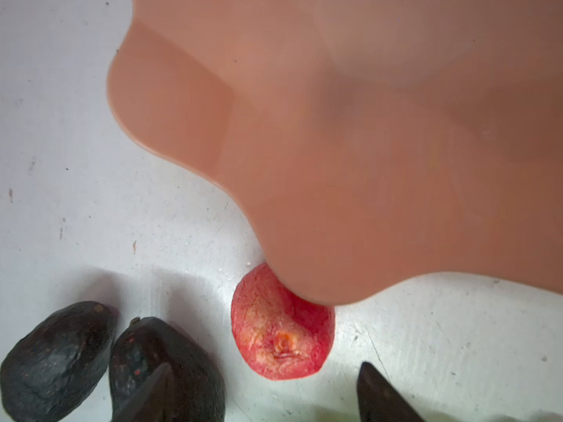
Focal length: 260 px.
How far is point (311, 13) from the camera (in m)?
0.138
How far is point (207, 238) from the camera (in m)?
0.178
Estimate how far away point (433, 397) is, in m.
0.154
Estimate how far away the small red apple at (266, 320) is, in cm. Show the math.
True span ≈ 5.2 cm
Edge pixels: (232, 299), (325, 359)
Span in pixels = √((325 − 232)² + (359 − 299)²) = 111 px
Depth = focal length × true span ÷ span in pixels = 260 × 5.2 ÷ 111 = 12.2 cm
